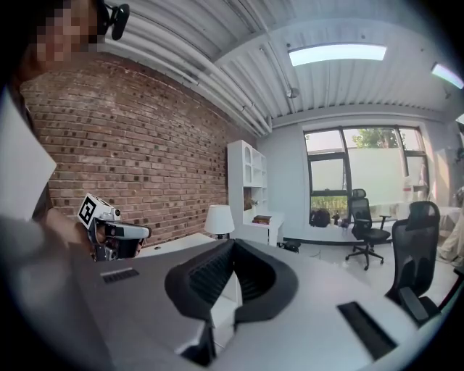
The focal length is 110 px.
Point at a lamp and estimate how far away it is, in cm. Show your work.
Location: (218, 220)
Endpoints: (206, 221), (233, 221)
Size in the image = 233 − 206 = 27 px
Actual size ≈ 18.2 cm
Depth = focal length × actual size ÷ size in the image = 110 × 18.2 ÷ 27 = 74.1 cm
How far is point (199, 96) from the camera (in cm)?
124.0
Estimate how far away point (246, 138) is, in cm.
227.6
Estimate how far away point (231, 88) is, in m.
1.132
